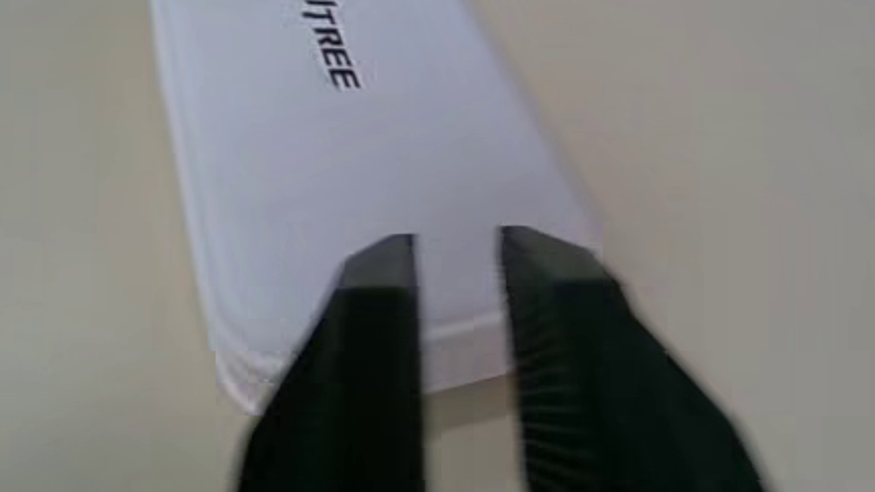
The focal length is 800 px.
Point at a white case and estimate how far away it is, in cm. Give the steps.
Position in the image: (343, 109)
Edges: (175, 149), (515, 88)
Size in the image = sqrt((515 - 175)^2 + (149 - 88)^2) = 345 px
Physical size: about 7.9 cm
Distance = focal length * physical size / size in the image = 800 * 7.9 / 345 = 18.3 cm
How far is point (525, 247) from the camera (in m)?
0.09
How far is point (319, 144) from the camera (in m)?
0.17
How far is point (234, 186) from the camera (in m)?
0.16
